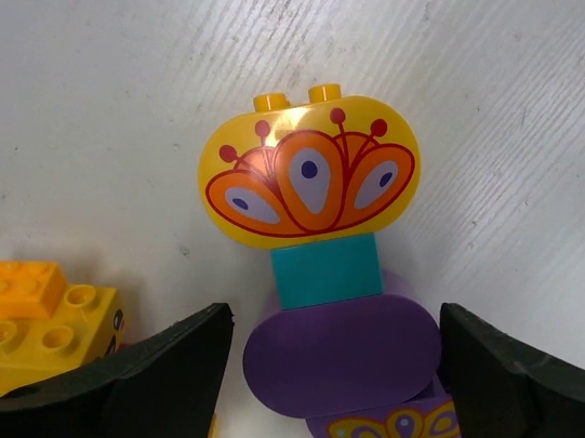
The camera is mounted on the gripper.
Best lateral move for the gripper to clear the yellow brick at [32, 286]: right.
In this photo, the way the yellow brick at [32, 286] must go, left or right, to reach the teal brick at [318, 273] is right.
